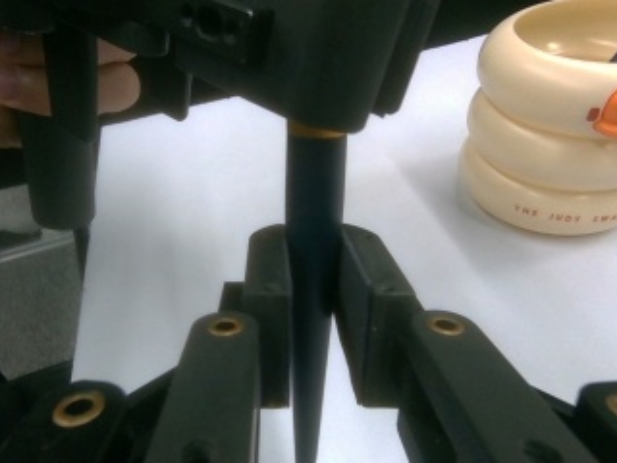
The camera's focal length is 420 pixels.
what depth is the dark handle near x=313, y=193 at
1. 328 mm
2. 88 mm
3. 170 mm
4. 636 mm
2
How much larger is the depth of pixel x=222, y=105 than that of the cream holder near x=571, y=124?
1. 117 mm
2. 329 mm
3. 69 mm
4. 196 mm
4
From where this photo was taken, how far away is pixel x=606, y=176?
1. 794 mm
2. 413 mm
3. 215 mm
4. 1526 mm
3
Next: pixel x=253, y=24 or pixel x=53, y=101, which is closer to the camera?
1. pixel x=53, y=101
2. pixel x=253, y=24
2
